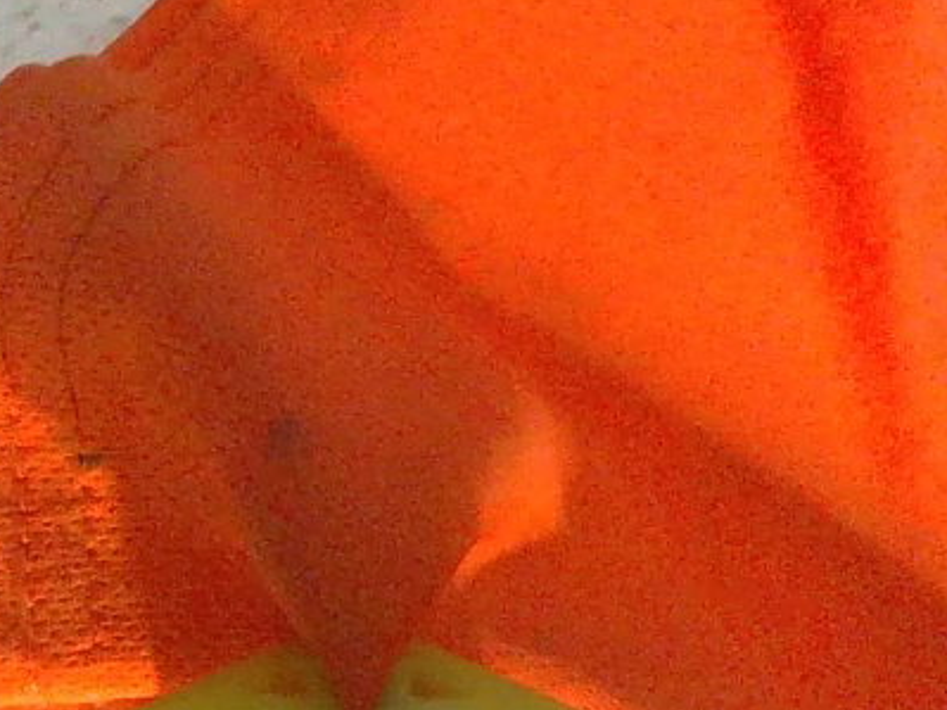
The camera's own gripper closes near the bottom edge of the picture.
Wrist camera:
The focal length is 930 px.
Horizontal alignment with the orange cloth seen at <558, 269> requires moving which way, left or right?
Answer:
right
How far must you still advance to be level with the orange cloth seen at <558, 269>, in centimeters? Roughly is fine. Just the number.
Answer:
12
